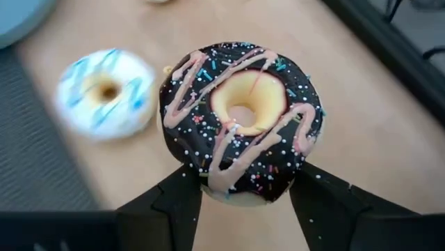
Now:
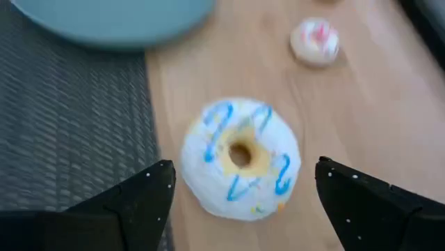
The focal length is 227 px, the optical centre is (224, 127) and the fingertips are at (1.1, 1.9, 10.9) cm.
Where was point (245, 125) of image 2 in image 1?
[99, 70]
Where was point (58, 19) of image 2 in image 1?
out of view
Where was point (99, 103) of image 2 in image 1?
out of view
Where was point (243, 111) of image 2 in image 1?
[95, 61]
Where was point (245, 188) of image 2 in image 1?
[107, 112]
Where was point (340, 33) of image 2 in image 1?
out of view
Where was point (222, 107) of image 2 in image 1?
[77, 64]
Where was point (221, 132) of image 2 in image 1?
[82, 82]
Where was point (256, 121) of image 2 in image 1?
[106, 64]
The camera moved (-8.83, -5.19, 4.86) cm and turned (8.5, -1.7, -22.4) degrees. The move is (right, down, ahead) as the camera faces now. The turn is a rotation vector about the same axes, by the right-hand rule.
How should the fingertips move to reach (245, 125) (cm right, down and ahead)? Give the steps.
In image 1: (99, 70)
Lens distortion: small
Without the rotation = (99, 70) rotated by (-8.5, 1.7, 22.4) degrees = (135, 65)
Disparity in x = 135 − 245 = -110 px
Pixels from centre = 135 − 224 = -89 px
Depth = (focal length × move right − pixels from centre × move ahead) ÷ disparity = (227 × (-8.83) − (-89) × 4.86) ÷ (-110) = (-2004.41 − (-432.54)) ÷ (-110) = -1571.87 ÷ (-110) = 14.3 cm
Right of the camera = (x − centre x) × depth ÷ focal length = (245 − 224) × 14.3 ÷ 227 = 1.3 cm
Down from the camera = (y − centre y) × depth ÷ focal length = (125 − 127) × 14.3 ÷ 227 = -0.1 cm
From the fingertips = (right, down, depth) − fingertips = (1.3, -0.1, 14.3) − (1.1, 1.9, 10.9) = (0.2, -2.0, 3.4) cm
Between the fingers? no
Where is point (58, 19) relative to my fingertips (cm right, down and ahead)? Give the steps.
In image 1: out of view, so can't triangulate
Estimated depth ≈ 17.3 cm
Right of the camera ≈ -12.8 cm
Down from the camera ≈ -8.3 cm
From the fingertips = (right, down, depth) − fingertips = (-12.8, -8.3, 17.3) − (1.1, 1.9, 10.9) = (-13.9, -10.2, 6.4) cm
Between the fingers? no
